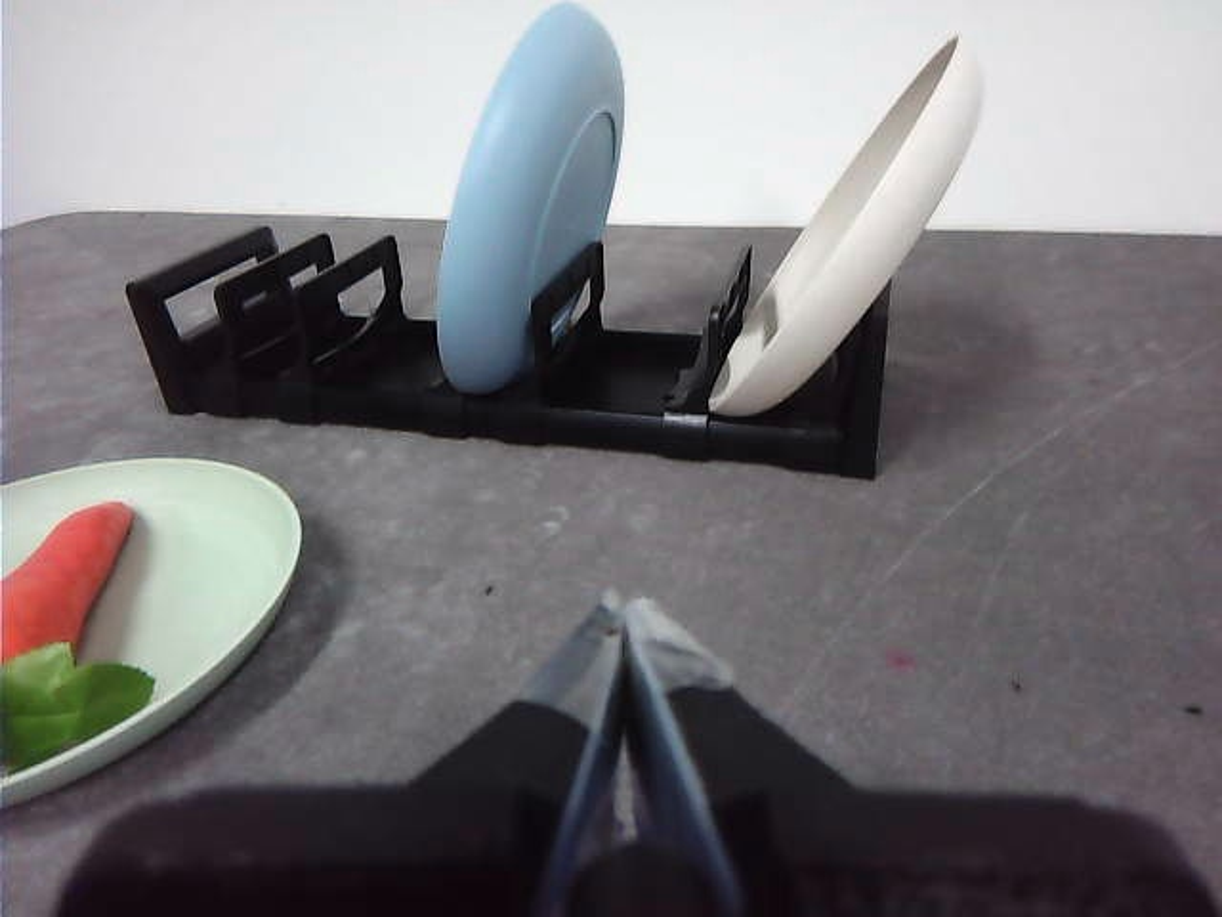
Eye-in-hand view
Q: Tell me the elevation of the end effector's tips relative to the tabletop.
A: 13.3 centimeters.
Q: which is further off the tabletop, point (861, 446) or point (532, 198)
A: Point (532, 198).
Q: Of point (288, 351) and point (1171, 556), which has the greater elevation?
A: Point (288, 351).
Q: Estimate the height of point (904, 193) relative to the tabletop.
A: 13.9 centimeters.
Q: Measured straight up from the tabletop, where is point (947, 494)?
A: 0.0 centimeters.
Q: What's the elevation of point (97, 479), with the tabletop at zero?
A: 2.4 centimeters.
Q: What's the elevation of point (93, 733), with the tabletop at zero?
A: 2.3 centimeters.
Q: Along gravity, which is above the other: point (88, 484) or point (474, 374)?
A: Point (474, 374).
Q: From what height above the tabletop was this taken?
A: 22.3 centimeters.
